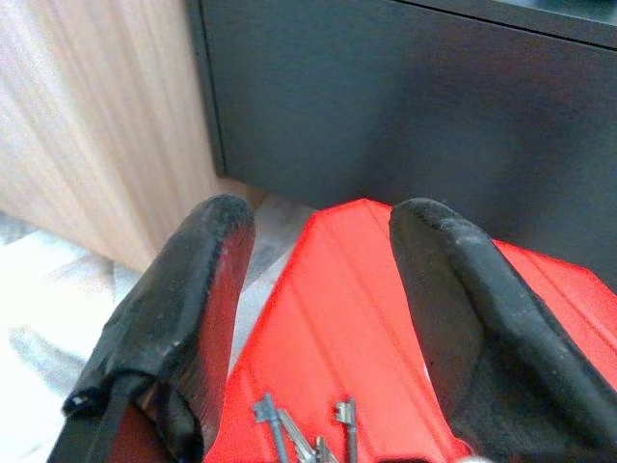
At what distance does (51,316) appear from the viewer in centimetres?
74.2

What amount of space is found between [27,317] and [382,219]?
0.740 metres

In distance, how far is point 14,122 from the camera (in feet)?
1.510

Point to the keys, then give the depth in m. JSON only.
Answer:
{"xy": [289, 424], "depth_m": 0.225}

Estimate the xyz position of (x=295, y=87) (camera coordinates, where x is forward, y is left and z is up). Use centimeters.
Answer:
(46.9, 1.4, 16.4)

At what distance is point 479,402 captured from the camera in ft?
0.205

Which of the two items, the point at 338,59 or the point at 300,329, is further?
the point at 338,59

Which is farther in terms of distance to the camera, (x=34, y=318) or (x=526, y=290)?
(x=34, y=318)

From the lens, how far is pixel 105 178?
469 millimetres

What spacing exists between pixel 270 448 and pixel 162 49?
432 mm

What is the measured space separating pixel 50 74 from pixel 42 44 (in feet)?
0.103

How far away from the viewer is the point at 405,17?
0.365m

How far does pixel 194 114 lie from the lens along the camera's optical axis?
1.809 feet

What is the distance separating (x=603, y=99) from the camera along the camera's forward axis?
0.348 m

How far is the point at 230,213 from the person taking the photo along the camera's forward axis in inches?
3.31

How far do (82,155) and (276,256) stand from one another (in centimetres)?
45.5

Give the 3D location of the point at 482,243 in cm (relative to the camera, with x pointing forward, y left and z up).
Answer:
(6.9, -3.1, -0.3)

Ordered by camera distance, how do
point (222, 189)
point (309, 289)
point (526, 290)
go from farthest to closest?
point (222, 189)
point (309, 289)
point (526, 290)
